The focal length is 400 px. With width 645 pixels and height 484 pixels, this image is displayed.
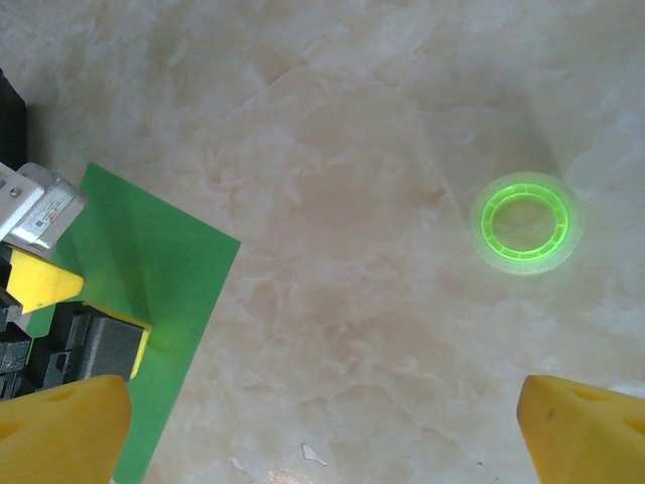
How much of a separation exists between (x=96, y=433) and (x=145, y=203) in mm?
258

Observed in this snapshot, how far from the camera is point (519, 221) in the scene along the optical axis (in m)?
0.18

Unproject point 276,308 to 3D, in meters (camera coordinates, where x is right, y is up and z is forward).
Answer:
(-0.028, -0.037, 0.240)

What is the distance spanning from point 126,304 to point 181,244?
0.229 feet

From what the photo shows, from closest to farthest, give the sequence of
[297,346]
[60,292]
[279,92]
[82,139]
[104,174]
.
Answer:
[297,346], [279,92], [60,292], [104,174], [82,139]

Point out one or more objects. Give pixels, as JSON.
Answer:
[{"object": "translucent green tape ring", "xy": [524, 222]}]

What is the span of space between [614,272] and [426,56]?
0.472 feet

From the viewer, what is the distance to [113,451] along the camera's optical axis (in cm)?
8.8

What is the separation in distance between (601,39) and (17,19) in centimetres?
60.1

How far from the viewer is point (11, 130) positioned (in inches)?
15.31

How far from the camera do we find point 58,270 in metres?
0.31

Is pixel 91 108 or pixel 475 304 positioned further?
pixel 91 108

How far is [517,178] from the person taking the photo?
186mm

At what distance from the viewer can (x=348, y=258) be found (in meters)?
0.22

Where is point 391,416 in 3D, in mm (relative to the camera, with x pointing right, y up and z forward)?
(35, -86, 199)

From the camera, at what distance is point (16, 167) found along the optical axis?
38.9cm

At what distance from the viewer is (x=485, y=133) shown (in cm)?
19.9

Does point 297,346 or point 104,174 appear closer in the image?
point 297,346
